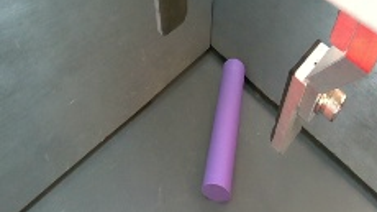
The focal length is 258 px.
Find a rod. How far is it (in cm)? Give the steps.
Pixel: (225, 129)
Endpoints: (213, 129), (238, 132)
Size in pixels = √((238 - 213)² + (132 - 129)²) = 25 px
True size ≈ 3.0 cm
Distance = focal length × true size / size in pixels = 258 × 3.0 / 25 = 31.0 cm
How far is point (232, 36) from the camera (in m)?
0.390
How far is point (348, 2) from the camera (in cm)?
6.5
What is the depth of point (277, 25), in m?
0.355
